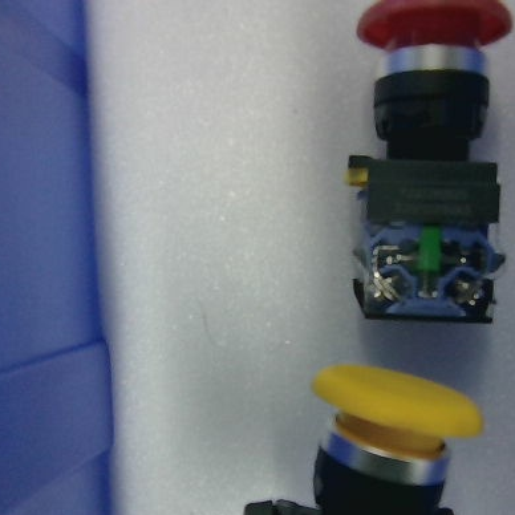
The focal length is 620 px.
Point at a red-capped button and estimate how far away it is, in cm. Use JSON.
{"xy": [390, 25], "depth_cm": 15.0}
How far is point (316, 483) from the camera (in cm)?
13.8
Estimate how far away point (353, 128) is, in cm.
17.9
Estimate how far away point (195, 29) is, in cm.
17.7
